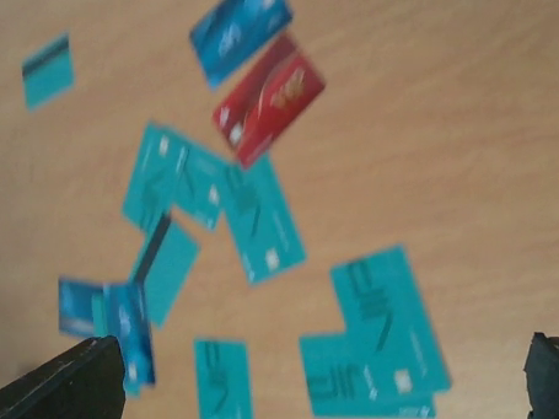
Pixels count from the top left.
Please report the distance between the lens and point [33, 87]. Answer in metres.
around 0.502 m
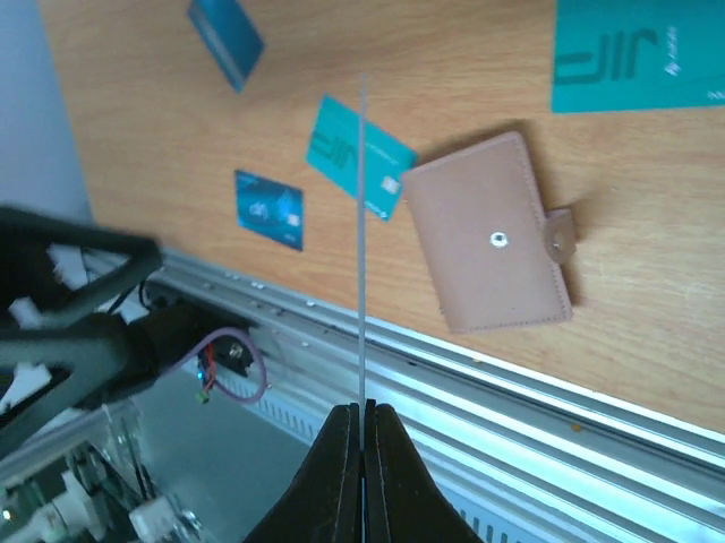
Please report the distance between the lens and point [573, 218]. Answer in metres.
around 0.230 m
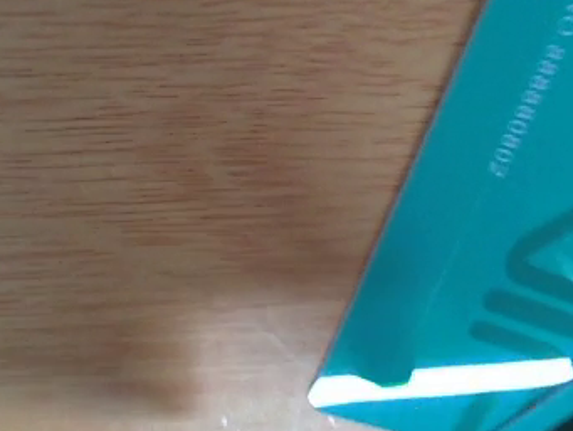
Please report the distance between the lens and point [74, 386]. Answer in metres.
around 0.105 m
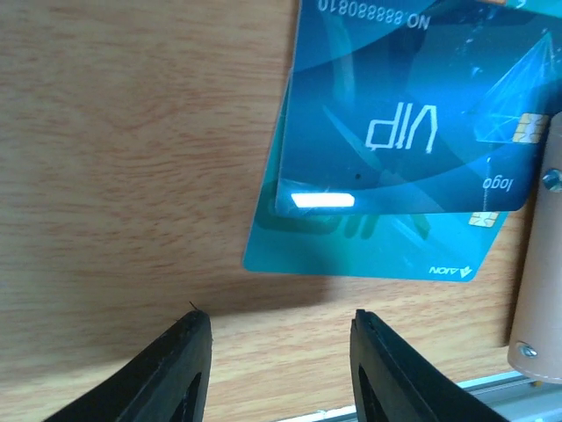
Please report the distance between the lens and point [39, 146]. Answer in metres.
around 0.067 m
